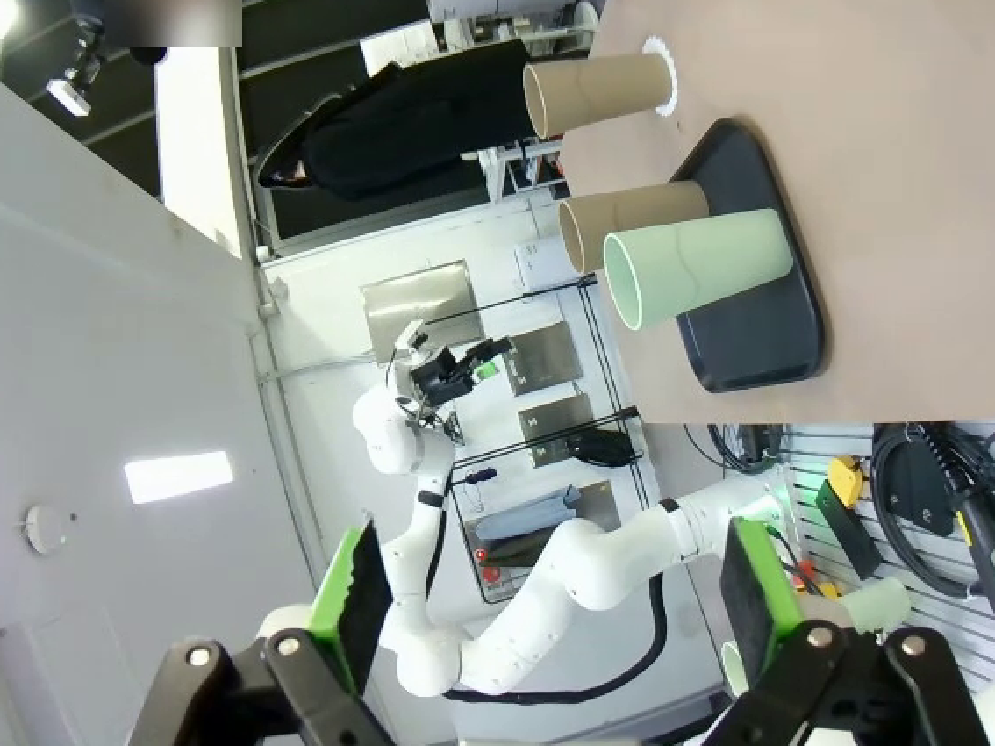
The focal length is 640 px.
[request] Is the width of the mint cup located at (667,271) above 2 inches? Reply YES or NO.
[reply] YES
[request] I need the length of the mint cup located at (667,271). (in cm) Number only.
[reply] 16.8
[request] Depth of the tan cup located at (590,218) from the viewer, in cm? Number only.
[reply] 65.4
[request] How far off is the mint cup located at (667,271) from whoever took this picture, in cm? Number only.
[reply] 51.1
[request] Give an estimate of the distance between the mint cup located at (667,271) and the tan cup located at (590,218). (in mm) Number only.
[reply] 169
